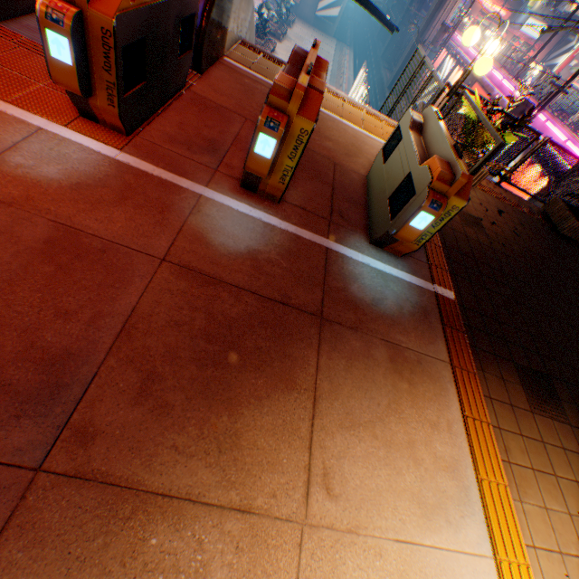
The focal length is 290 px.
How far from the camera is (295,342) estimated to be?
2.47 m

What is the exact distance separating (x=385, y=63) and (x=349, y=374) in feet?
177

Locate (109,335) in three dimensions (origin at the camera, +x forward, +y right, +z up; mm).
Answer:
(1946, -1213, -307)

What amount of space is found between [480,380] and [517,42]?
190ft

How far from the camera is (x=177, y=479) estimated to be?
65.4 inches

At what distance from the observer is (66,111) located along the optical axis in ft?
9.70

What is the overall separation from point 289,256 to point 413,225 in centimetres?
136

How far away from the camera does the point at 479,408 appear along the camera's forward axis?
112 inches

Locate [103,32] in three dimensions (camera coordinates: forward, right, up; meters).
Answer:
(2.30, -1.48, 2.05)

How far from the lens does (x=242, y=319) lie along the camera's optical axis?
2.40 meters

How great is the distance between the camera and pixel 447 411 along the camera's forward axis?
106 inches

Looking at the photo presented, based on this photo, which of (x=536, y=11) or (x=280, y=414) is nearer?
(x=280, y=414)

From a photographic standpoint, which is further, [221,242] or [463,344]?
[463,344]

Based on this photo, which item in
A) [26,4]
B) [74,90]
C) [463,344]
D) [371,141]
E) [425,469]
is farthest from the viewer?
[371,141]

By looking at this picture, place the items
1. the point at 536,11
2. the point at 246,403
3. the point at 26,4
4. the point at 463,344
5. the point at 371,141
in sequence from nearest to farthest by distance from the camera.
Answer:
the point at 246,403 < the point at 463,344 < the point at 26,4 < the point at 371,141 < the point at 536,11

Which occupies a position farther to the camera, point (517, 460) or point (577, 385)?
point (577, 385)

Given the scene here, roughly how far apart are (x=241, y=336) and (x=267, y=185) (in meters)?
1.73

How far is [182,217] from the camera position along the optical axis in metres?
2.77

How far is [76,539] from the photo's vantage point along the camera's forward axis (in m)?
1.39

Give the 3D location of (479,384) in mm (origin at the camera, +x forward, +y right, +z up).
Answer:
(3033, 1986, -1000)

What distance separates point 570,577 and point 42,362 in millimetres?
4095

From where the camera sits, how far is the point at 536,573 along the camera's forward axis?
216 cm

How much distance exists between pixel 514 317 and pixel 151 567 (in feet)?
15.6
